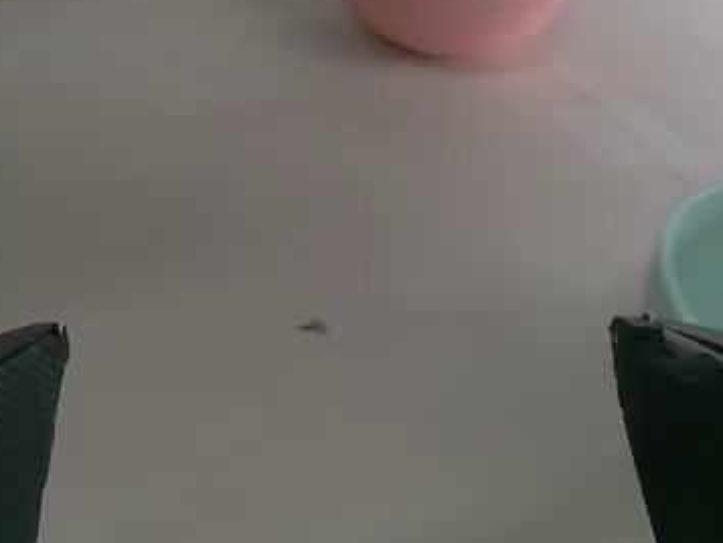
### What's the z-distance of the point at (673,467) from the camera?
A) 14.8 cm
B) 24.4 cm
C) 9.0 cm
D) 40.1 cm
C) 9.0 cm

### What depth does the camera see the point at (355,381) at?
A) 14.9 cm
B) 26.8 cm
C) 48.1 cm
D) 8.3 cm
B) 26.8 cm

### Which lies at the greater depth: the point at (371,25) or the point at (27,467)?
A) the point at (371,25)
B) the point at (27,467)
A) the point at (371,25)

